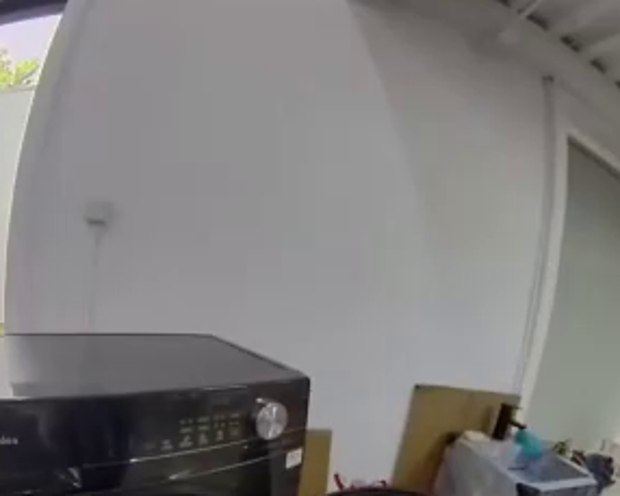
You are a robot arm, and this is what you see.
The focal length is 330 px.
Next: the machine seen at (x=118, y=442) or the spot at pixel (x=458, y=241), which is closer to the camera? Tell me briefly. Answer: The machine seen at (x=118, y=442), by the look of it.
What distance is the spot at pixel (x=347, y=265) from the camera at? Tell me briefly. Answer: Somewhere near 125 cm.
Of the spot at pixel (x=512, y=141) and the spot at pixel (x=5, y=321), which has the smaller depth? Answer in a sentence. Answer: The nearer one is the spot at pixel (x=5, y=321).
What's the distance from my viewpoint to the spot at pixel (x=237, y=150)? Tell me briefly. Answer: Roughly 123 cm.
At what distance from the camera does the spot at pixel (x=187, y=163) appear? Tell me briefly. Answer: Roughly 119 cm.
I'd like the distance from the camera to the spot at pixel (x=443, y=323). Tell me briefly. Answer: Depth: 130 cm.
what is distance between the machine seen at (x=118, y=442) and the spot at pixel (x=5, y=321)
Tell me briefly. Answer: ~113 cm
